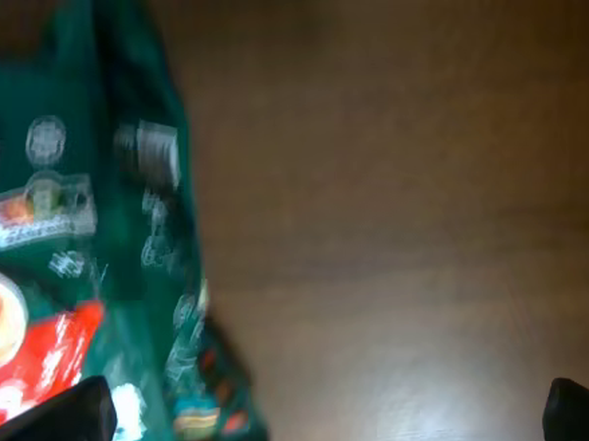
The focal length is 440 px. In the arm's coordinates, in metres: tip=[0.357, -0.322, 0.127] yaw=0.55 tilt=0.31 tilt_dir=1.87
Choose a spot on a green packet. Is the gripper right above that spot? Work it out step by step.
Green packet: pixel (52, 228)
Where the gripper would land: (311, 273)
Error right in the picture ≈ -0.087 m
Error up in the picture ≈ 0.032 m
Picture right, in the arm's axes = (cos(yaw), sin(yaw)) = (cos(0.55), sin(0.55)) = (0.853, 0.523)
Picture up, in the arm's axes = (-sin(yaw), cos(yaw)) = (-0.523, 0.853)
Move = error right × picture right + error up × picture up = -0.087 × (0.853, 0.523) + 0.032 × (-0.523, 0.853) = (-0.091, -0.018) m
New position = tip + move = (0.357, -0.322) + (-0.091, -0.018) = (0.266, -0.340) m
Distance to move = √((-0.091)² + (-0.018)²) = 0.093 m
Lined up (within 0.02 m)? 0.093 ≥ 0.02, so no
